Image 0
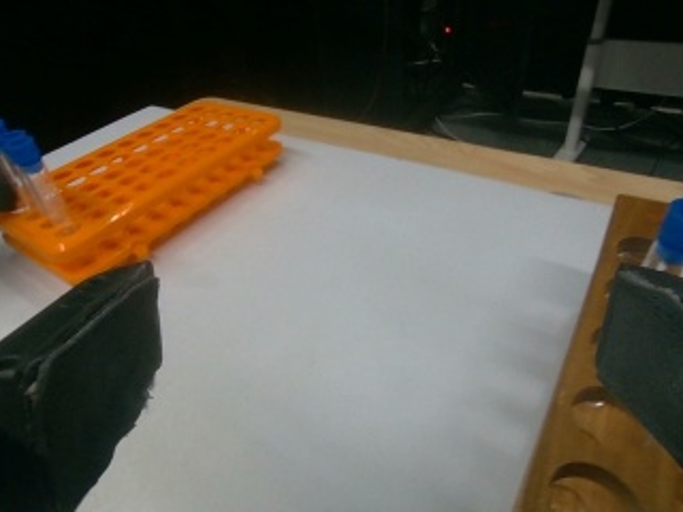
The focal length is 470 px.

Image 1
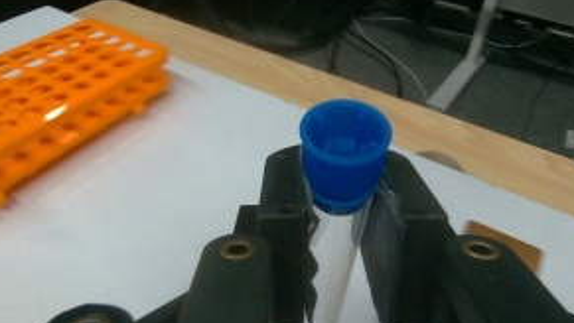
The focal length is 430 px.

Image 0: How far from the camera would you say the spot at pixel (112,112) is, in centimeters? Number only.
123
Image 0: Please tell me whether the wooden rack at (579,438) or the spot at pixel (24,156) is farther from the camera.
spot at pixel (24,156)
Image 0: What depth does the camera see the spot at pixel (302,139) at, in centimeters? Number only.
52
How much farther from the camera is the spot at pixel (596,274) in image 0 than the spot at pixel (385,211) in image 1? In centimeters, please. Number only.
11
